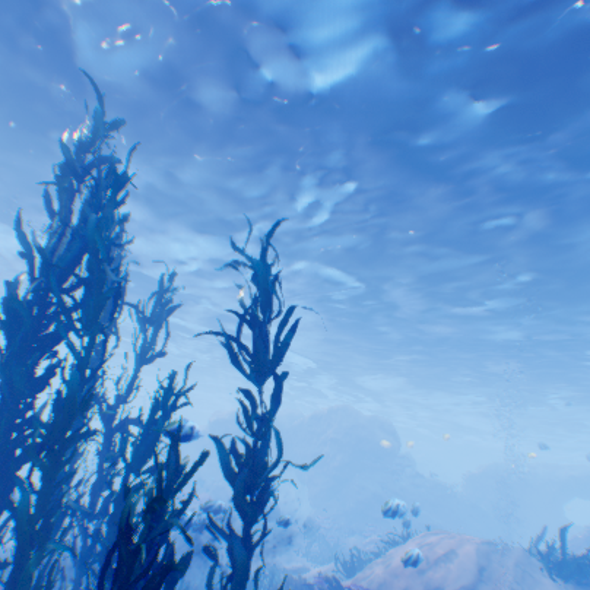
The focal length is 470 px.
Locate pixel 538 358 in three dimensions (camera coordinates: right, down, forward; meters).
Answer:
(13.34, 3.57, 24.74)

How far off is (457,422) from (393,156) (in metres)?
41.0

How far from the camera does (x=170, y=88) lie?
12.0 metres

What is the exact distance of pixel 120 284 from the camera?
237 inches

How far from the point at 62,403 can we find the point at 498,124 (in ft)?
34.6

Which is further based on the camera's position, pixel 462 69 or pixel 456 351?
pixel 456 351

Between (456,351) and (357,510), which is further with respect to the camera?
(357,510)

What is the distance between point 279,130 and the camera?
41.3 feet

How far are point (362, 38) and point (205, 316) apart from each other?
20312 mm

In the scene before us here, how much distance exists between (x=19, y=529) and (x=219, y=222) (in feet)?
45.1

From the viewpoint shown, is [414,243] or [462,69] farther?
[414,243]

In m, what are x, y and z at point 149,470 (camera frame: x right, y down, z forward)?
(-1.99, 2.45, 6.25)

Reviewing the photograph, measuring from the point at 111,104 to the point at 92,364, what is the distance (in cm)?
826

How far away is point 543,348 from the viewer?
76.1 ft

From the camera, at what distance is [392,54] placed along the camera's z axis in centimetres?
1001

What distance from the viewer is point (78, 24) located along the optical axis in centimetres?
1088

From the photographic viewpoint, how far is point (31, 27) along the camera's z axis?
11.2 metres

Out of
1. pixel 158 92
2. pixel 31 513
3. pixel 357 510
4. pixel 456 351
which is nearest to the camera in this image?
pixel 31 513

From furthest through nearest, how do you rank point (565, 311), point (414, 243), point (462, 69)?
point (565, 311) → point (414, 243) → point (462, 69)

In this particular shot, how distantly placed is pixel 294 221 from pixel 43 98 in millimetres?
7688

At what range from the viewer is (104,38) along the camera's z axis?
11.1 meters

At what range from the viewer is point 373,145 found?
40.7 ft

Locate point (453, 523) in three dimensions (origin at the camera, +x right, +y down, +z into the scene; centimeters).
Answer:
(1040, 1501, 2842)
